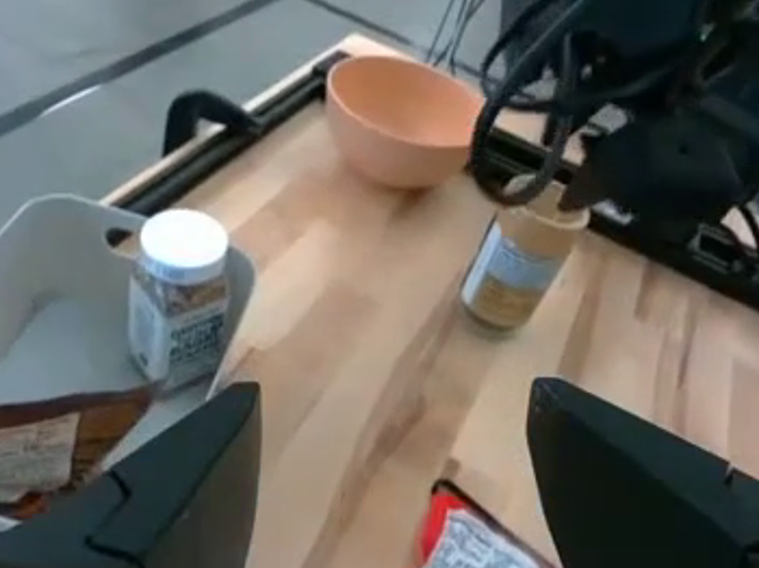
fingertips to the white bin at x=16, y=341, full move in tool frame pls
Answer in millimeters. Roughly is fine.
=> Left by 202 mm; down by 119 mm; forward by 287 mm
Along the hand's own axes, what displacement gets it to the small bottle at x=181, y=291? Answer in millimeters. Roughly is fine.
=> Left by 89 mm; down by 70 mm; forward by 241 mm
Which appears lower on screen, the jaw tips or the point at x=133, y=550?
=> The point at x=133, y=550
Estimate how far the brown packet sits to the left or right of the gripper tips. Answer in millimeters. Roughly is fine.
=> Left by 130 mm
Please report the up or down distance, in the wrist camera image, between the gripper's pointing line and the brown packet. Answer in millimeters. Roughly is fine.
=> Down by 100 mm
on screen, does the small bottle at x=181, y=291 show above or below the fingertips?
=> Above
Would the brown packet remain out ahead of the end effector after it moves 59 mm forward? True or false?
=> True
